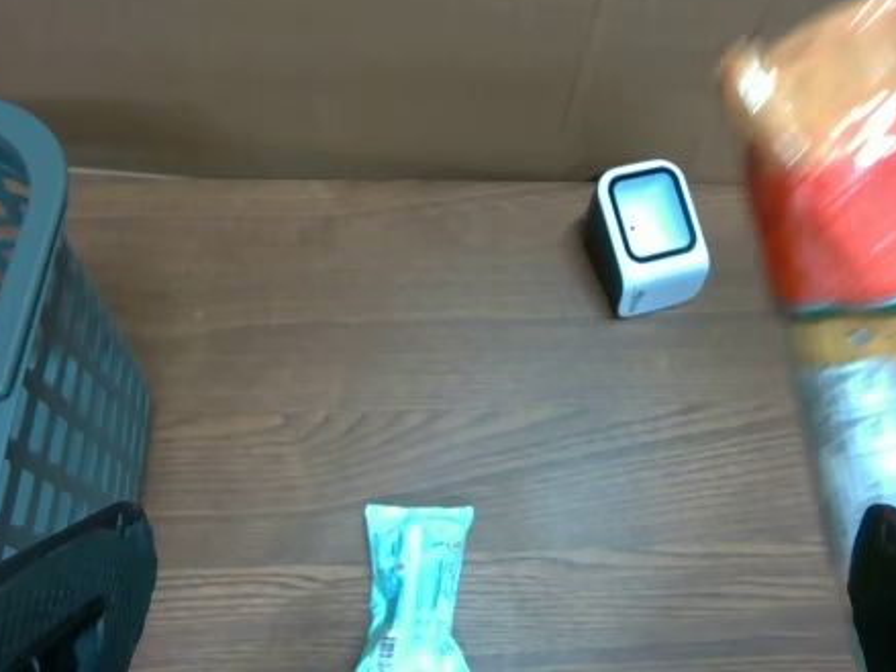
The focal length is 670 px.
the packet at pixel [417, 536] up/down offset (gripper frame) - 0.314m down
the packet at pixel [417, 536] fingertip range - 0.447m
